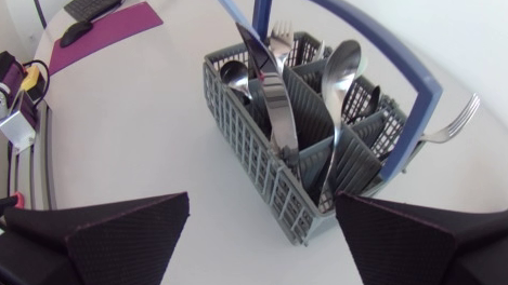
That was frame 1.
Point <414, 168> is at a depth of 31.8 cm.
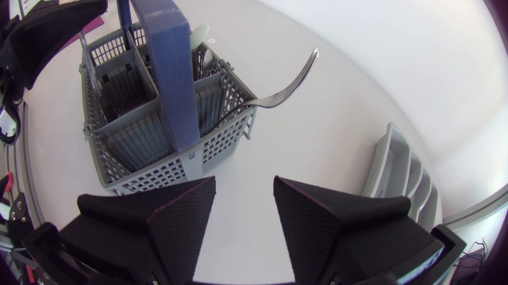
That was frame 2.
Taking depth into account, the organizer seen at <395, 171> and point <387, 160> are 3.8 cm apart.
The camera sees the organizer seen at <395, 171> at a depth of 29.4 cm.
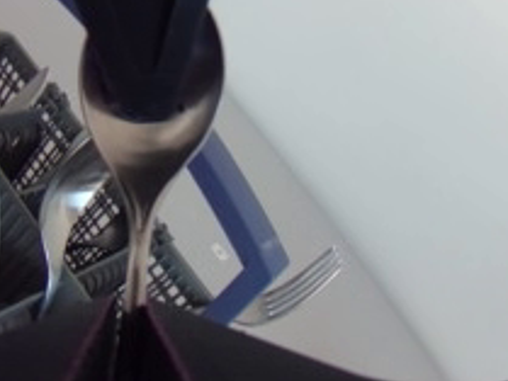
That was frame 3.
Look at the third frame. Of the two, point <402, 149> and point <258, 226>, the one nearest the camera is point <258, 226>.
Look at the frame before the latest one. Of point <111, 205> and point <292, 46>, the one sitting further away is point <292, 46>.
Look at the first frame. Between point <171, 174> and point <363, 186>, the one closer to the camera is point <363, 186>.
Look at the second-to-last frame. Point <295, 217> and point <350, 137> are 30.9 cm apart.
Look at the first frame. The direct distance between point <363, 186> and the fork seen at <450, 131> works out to 10.3 cm.
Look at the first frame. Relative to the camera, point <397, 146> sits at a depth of 15.2 cm.
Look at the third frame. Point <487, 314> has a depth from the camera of 71.6 cm.
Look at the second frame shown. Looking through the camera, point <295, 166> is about 27.2 cm away.
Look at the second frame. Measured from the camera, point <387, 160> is 32.4 cm away.
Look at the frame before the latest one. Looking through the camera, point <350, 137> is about 33.1 cm away.
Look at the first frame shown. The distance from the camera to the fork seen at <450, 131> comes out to 17.7 cm.
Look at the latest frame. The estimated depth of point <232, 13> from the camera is 78.3 cm.
